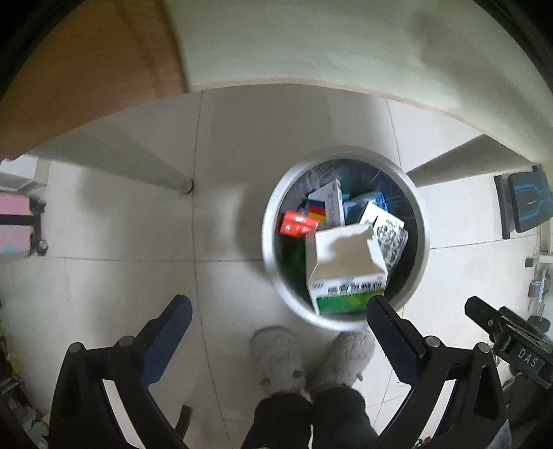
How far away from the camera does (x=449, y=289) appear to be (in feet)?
2.022

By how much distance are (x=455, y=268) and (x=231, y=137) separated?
3.052ft

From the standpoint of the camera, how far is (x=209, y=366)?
1.817 feet

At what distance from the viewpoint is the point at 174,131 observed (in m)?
0.552

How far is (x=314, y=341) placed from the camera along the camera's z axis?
0.581 m

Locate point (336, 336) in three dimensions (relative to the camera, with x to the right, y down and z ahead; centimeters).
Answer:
(17.0, 30.7, 58.5)

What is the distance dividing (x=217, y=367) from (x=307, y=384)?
283 millimetres

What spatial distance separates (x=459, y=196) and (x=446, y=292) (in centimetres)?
39.3

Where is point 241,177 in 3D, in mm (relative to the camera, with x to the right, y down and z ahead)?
(-108, -164, 575)

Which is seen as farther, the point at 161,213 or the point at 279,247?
the point at 161,213

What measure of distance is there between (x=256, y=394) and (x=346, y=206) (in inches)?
25.36

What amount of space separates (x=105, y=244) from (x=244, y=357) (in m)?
0.586

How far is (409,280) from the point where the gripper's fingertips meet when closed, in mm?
243

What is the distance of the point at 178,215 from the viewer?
561 millimetres

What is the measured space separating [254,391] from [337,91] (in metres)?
1.021

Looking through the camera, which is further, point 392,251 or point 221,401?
point 221,401

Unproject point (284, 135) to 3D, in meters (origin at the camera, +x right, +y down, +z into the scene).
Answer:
(0.014, -0.295, 0.580)

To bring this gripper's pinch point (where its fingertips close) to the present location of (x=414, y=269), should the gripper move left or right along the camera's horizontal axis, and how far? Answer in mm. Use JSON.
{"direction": "right", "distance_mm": 203}

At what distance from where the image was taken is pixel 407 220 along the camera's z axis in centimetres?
30.6

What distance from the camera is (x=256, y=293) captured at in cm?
57.2

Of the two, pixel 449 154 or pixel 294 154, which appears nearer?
pixel 449 154

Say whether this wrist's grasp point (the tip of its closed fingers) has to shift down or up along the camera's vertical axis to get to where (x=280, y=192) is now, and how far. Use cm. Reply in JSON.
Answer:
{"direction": "up", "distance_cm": 10.2}

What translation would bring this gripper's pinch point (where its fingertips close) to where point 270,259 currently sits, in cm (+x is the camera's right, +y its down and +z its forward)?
(-1.4, 0.1, 18.3)

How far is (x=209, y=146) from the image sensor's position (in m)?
0.566

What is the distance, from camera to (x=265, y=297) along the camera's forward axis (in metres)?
0.574
